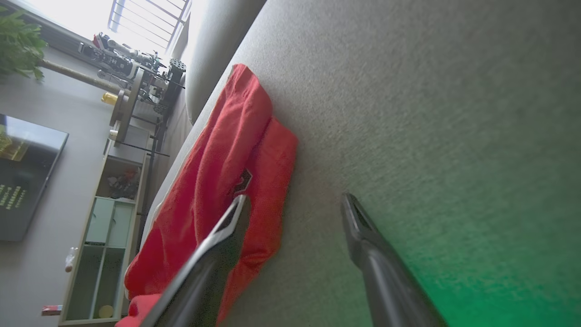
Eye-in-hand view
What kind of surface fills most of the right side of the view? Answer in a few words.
A grey, fabric-like surface
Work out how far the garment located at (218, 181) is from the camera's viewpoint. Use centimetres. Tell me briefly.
14.2 centimeters or so.
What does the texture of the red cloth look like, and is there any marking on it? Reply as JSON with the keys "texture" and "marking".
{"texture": "wrinkled and folded", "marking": "a small dark patch or logo"}
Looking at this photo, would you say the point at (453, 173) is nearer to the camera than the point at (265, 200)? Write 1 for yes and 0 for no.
1
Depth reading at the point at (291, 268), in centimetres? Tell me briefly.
The camera is 12.8 centimeters from the point at (291, 268).
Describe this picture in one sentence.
A gripper with two dark fingers points toward a crumpled red cloth lying on a grey padded surface, with shelves, a plant and a bright window in the tilted background.
